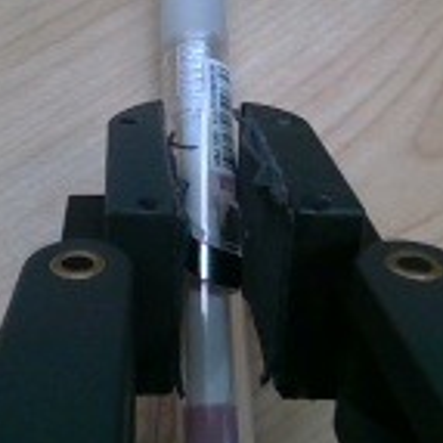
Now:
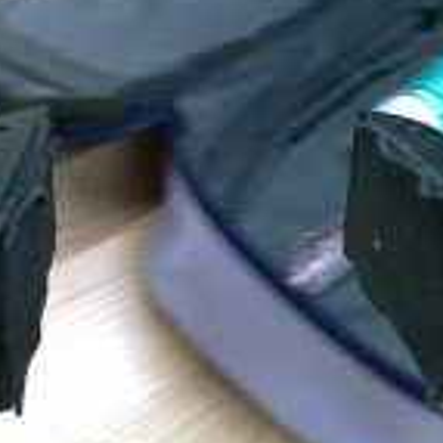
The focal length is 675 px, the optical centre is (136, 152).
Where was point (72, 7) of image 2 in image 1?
out of view
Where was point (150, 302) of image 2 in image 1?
out of view
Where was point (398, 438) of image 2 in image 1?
out of view
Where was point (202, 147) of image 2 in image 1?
out of view
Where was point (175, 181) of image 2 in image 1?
out of view
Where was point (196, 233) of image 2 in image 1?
out of view
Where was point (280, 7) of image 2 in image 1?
out of view
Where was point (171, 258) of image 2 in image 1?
out of view
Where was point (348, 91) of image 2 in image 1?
out of view
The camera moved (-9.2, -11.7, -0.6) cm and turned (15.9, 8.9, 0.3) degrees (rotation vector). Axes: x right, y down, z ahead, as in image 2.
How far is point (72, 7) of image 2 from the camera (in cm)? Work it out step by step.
In image 1: out of view, so can't triangulate
Depth ≈ 23.1 cm
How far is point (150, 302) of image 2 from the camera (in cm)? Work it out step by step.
In image 1: out of view, so can't triangulate
Depth ≈ 19.2 cm
